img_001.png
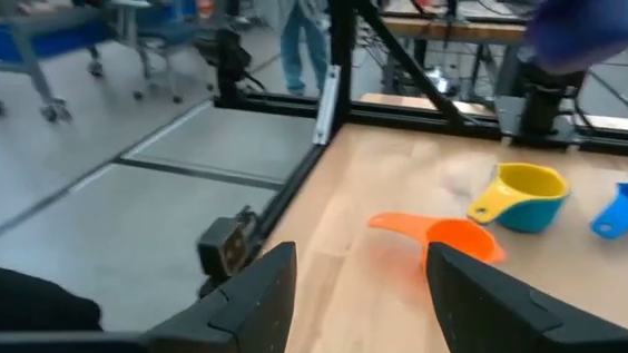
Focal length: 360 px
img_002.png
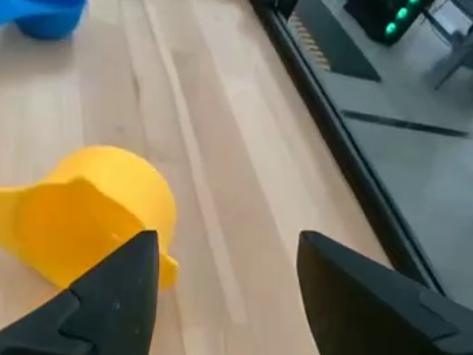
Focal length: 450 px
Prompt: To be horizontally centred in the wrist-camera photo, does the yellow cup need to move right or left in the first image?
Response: left

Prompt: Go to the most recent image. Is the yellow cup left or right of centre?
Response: left

